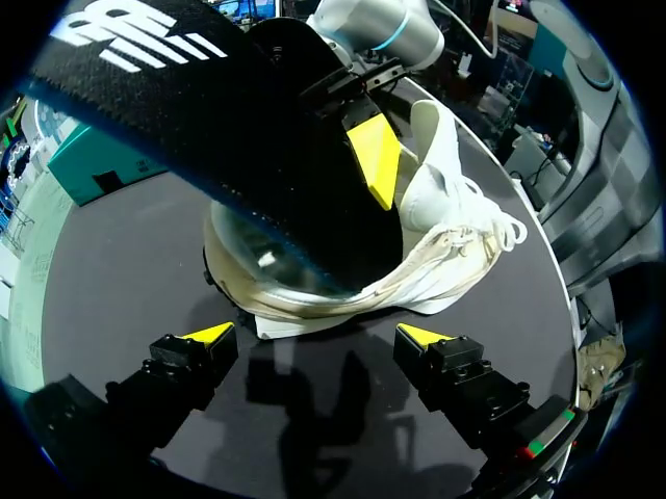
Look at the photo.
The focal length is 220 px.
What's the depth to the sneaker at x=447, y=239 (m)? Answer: It's about 0.117 m away.
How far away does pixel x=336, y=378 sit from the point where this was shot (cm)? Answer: Its depth is about 15.9 cm.
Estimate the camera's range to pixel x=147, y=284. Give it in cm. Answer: It's roughly 18.2 cm from the lens.
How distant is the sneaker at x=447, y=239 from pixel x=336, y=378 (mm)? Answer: 136 mm
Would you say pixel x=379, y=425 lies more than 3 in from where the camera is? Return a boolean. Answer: true
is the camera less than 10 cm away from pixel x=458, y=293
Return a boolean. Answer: false
